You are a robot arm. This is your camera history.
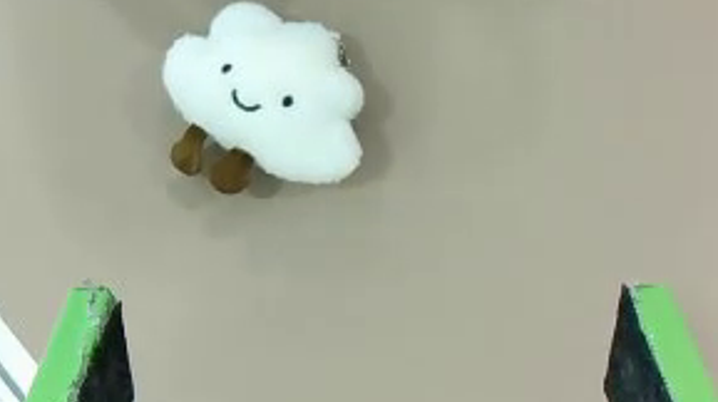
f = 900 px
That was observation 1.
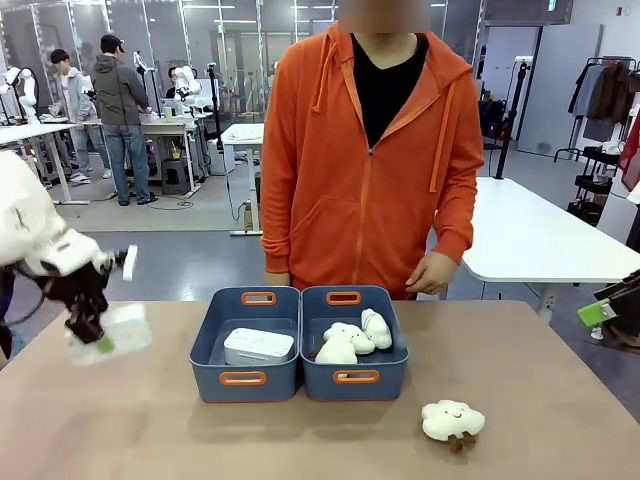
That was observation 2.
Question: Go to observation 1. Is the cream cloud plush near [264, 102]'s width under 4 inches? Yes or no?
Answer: Yes

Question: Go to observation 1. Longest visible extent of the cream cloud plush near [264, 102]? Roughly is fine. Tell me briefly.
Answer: around 4 inches

